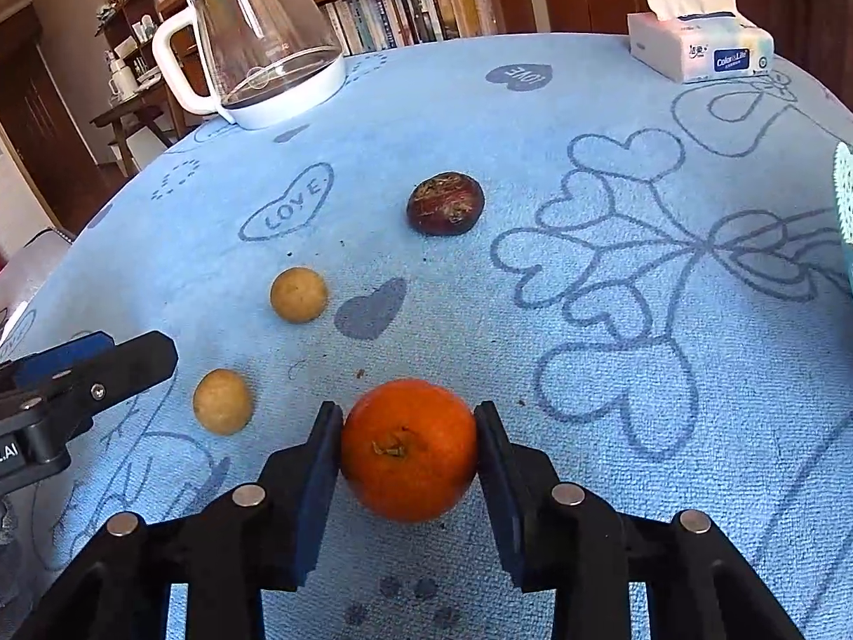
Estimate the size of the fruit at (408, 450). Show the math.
Physical size ≈ 3.5 cm
Edge pixels: (341, 450), (475, 450)
Size in the image = 475 − 341 = 134 px
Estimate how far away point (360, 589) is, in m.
0.114
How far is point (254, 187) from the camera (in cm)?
31.7
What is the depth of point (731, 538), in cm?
8.9
